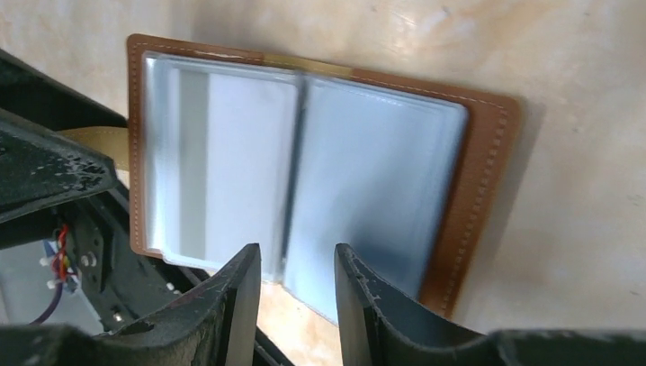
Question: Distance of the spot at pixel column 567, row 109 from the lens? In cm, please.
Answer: 10.8

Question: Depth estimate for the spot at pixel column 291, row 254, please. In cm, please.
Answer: 17.0

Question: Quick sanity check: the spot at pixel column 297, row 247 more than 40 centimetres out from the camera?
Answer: No

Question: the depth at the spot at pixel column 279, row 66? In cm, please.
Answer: 15.8

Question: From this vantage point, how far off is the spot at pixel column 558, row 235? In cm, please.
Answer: 11.4

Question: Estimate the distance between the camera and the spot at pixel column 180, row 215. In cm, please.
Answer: 17.3

